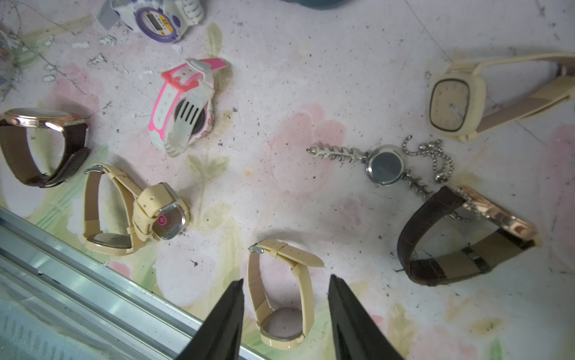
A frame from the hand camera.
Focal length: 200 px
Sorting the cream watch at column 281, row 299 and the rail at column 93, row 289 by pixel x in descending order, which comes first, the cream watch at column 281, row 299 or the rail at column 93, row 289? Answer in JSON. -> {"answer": "the cream watch"}
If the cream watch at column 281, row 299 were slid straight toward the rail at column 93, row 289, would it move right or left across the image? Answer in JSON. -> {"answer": "left"}
